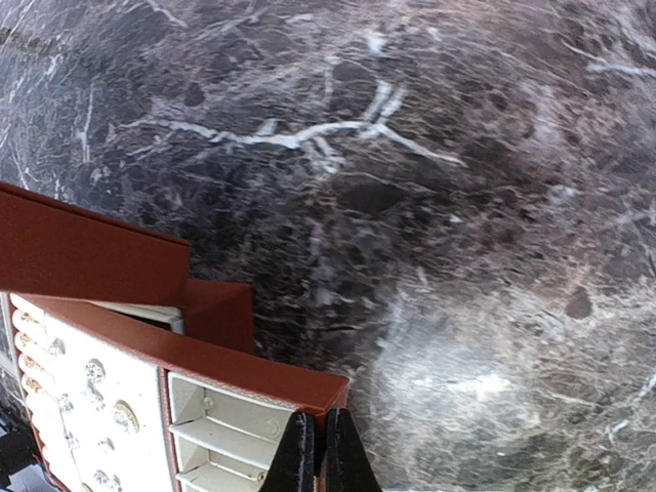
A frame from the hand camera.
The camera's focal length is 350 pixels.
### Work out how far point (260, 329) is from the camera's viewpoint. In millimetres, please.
approx. 198 millimetres

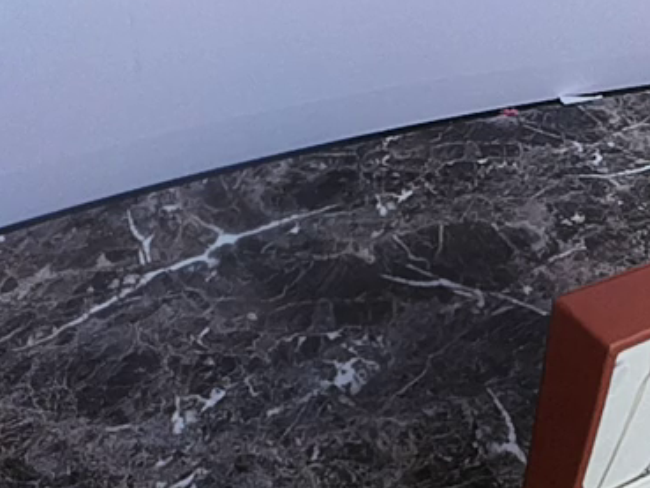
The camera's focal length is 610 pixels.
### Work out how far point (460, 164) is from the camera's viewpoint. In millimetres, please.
approx. 563 millimetres

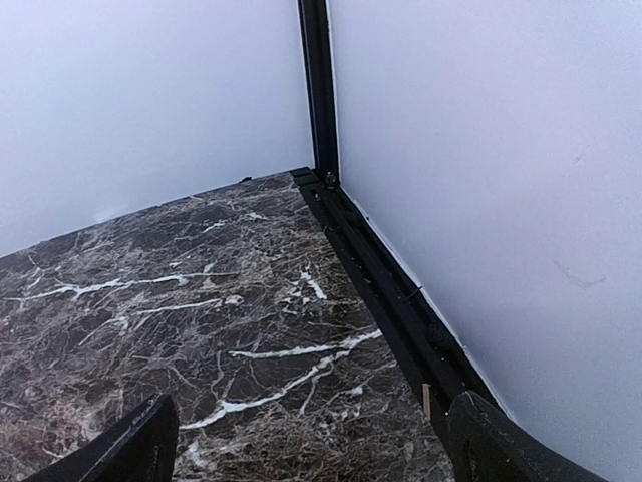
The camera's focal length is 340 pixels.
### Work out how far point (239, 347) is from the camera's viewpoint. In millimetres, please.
approx. 255 millimetres

